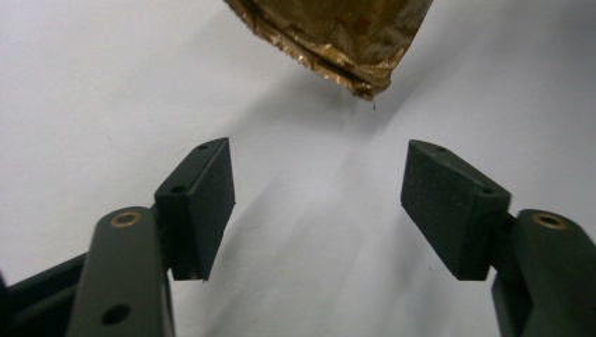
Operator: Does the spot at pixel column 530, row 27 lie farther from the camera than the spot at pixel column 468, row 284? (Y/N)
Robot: Y
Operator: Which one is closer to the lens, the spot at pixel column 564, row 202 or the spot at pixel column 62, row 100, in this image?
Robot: The spot at pixel column 564, row 202
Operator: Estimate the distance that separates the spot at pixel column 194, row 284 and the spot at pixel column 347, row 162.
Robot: 8.0cm
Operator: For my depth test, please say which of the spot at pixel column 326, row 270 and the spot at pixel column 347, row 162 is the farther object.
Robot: The spot at pixel column 347, row 162
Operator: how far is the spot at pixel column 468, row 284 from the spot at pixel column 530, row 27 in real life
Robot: 18.3cm
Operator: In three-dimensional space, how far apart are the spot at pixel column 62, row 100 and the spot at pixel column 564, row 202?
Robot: 23.9cm
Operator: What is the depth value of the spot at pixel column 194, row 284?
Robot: 10.8cm
